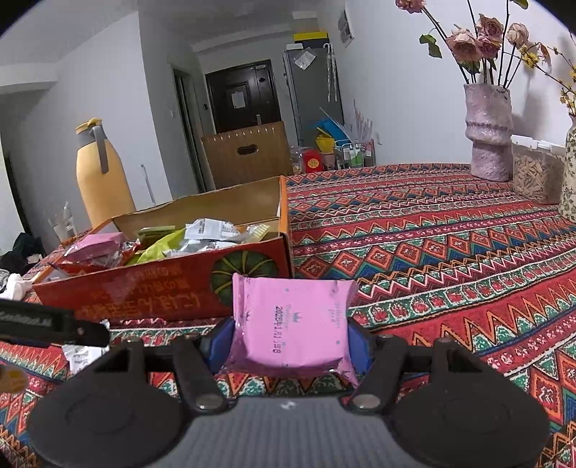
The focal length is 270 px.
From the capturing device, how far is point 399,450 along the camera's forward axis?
3.9cm

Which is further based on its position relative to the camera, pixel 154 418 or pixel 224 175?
pixel 224 175

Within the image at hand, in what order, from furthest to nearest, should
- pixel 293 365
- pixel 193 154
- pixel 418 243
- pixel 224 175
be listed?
1. pixel 193 154
2. pixel 224 175
3. pixel 418 243
4. pixel 293 365

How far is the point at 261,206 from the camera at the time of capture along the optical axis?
16.48 inches

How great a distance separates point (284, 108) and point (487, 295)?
4.85 meters

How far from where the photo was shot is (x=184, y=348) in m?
0.08

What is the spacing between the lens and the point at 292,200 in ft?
1.70

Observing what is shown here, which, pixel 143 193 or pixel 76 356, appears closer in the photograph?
pixel 76 356

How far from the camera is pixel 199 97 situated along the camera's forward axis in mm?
3643

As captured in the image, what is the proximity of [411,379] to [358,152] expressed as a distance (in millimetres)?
1920

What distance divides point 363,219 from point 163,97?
3207 mm

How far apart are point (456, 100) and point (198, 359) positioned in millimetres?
1087

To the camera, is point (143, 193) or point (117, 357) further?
point (143, 193)

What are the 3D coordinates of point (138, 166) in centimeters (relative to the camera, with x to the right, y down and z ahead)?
(-166.8, -103.3, 249.7)

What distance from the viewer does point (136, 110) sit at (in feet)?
7.16

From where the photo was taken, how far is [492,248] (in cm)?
25.6

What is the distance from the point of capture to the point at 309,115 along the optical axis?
2693mm

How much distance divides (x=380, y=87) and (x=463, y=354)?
184.5 cm

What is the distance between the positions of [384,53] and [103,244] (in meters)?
1.67

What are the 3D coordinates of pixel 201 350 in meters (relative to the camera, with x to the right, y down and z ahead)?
(-0.032, 0.033, 0.091)

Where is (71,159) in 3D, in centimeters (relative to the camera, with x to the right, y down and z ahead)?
(-271.8, -125.6, 233.3)

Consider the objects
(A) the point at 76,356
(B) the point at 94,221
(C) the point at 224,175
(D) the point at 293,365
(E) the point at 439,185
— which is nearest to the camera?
(D) the point at 293,365

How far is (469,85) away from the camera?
419mm
